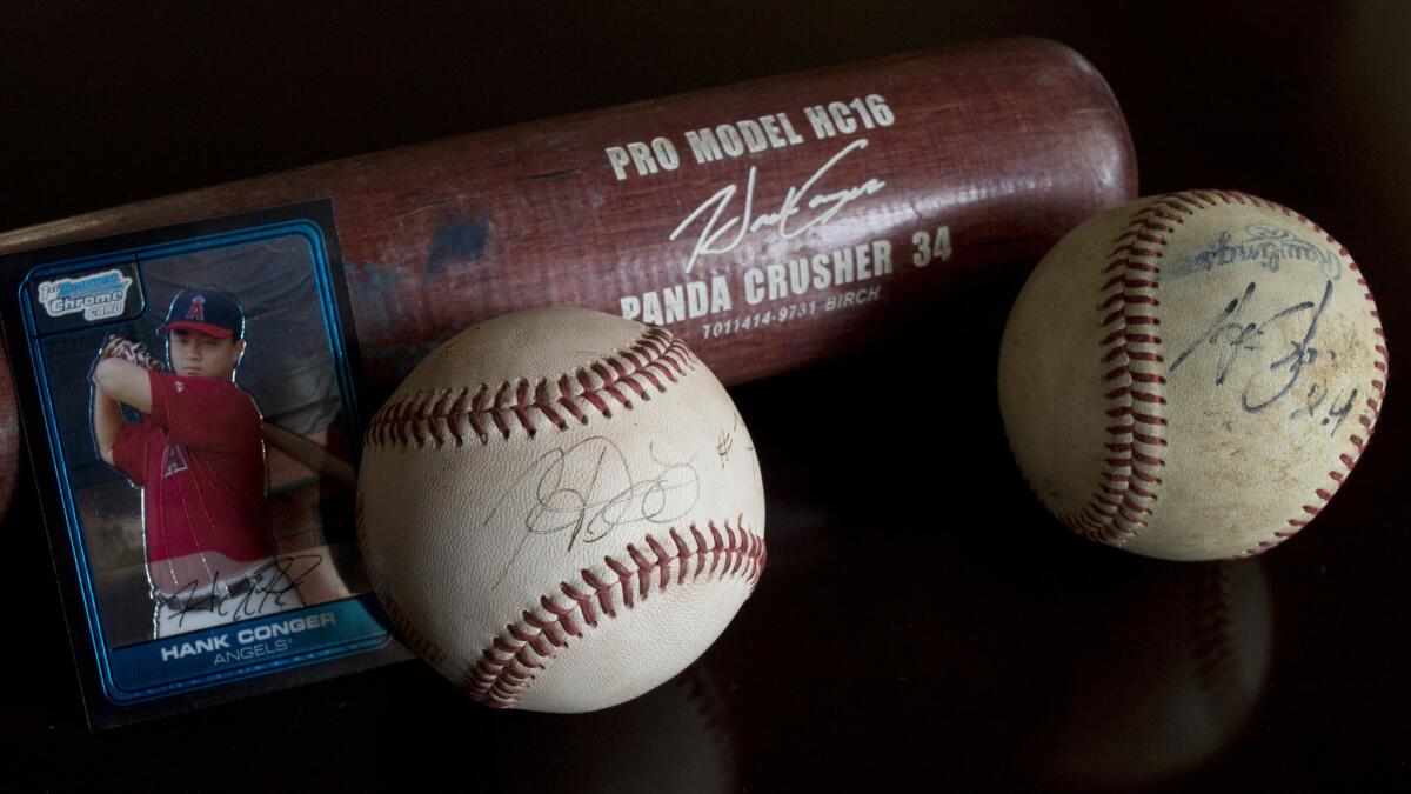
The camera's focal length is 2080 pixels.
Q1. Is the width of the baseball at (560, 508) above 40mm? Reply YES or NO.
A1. YES

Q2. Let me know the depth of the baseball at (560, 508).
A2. 369mm

